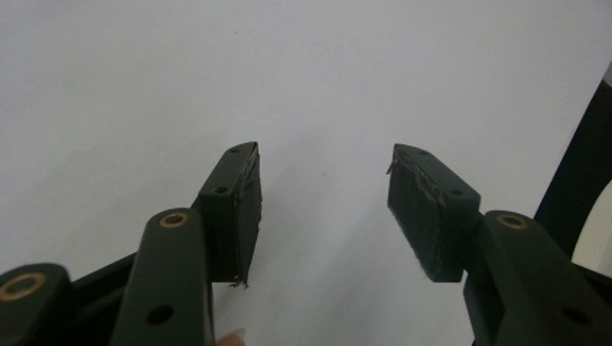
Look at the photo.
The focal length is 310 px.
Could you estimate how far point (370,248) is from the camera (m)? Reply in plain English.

Measured from the camera, point (370,248) is 0.142 m away.

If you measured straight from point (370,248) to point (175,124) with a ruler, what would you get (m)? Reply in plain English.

The distance of point (370,248) from point (175,124) is about 0.103 m.

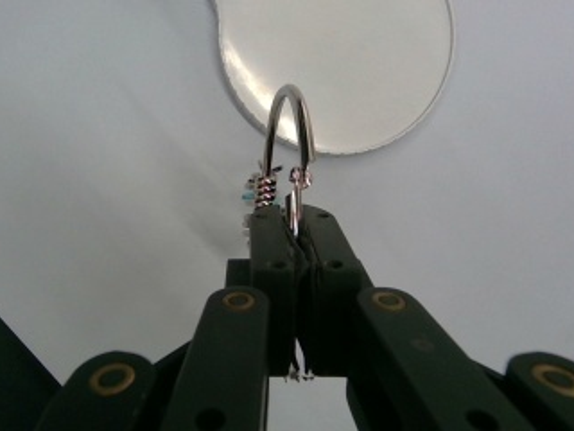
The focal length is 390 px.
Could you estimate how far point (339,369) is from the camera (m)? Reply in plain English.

Measured from the camera, point (339,369) is 0.085 m away.

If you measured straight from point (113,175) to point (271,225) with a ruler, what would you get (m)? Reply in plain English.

The distance of point (113,175) from point (271,225) is about 0.198 m.

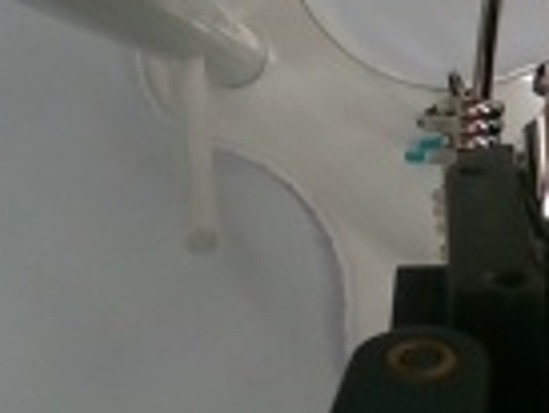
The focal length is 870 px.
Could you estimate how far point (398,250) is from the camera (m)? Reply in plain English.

Measured from the camera, point (398,250) is 0.278 m away.

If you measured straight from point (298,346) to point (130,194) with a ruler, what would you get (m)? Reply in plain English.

The distance of point (298,346) from point (130,194) is about 0.073 m.

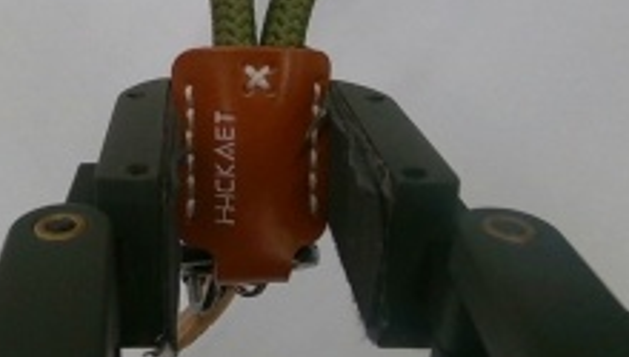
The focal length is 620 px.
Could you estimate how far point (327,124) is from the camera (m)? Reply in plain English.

Measured from the camera, point (327,124) is 0.108 m away.

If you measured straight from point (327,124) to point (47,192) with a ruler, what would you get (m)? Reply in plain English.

The distance of point (327,124) from point (47,192) is about 0.182 m.

